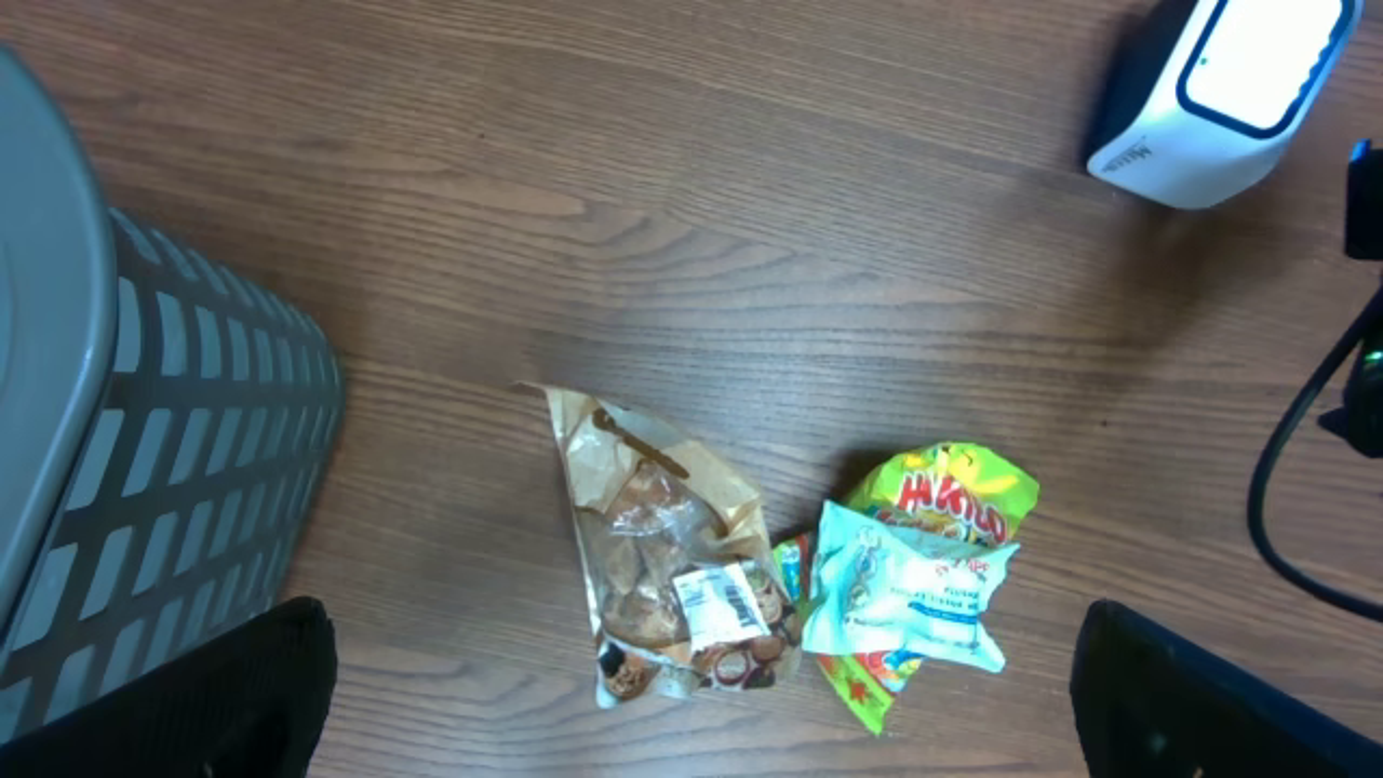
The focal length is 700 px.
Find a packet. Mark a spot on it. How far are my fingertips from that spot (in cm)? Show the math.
Where the fingertips would meet: at (688, 639), depth ≈ 9.5 cm
Packet: at (688, 604), depth ≈ 39.1 cm
Ahead = object depth − fingertip depth = 39.1 − 9.5 = 29.6 cm
Right of the fingertips ≈ -0.3 cm
Down from the fingertips ≈ 8.5 cm
Straight-line distance = √(ahead² + right² + down²) = √(29.6² + (-0.3)² + 8.5²) = 30.8 cm
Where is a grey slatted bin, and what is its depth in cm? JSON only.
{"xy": [169, 374], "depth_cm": 21.0}
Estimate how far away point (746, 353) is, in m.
0.435
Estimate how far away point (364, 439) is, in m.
0.412
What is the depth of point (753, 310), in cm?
43.5
